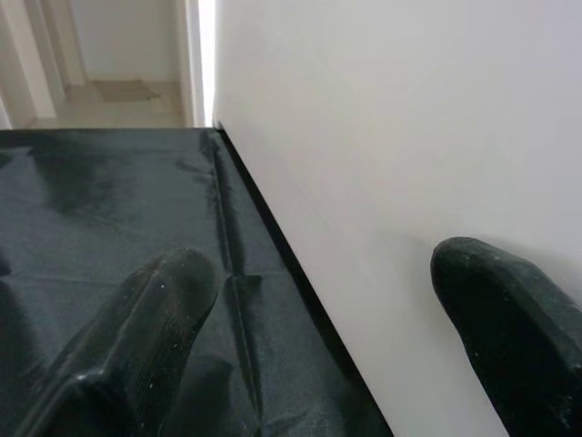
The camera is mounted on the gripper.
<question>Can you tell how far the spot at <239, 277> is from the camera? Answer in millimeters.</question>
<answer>259 mm.</answer>
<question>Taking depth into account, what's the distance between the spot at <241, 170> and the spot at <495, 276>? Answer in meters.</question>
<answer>0.358 m.</answer>
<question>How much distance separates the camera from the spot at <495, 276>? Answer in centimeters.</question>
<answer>7.5 cm.</answer>
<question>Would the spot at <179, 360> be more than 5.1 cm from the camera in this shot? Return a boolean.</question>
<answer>True</answer>
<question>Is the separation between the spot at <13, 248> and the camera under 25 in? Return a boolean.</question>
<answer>True</answer>
